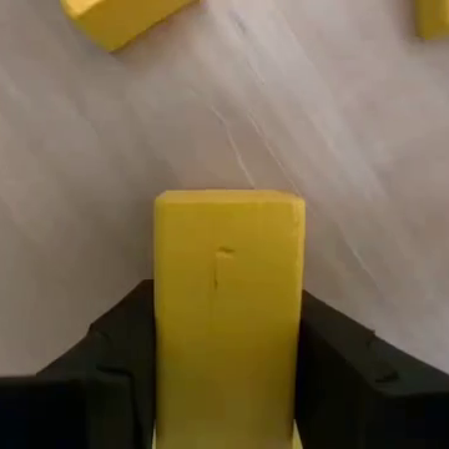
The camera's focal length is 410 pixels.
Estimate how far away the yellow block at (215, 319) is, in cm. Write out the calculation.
True size ≈ 2.9 cm
Endpoints: (156, 319), (298, 319)
Size in pixels = 298 - 156 = 142 px
Depth = focal length * true size / size in pixels = 410 * 2.9 / 142 = 8.4 cm
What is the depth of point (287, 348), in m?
0.081
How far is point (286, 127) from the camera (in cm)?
10.9
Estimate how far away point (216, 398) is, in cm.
8.2
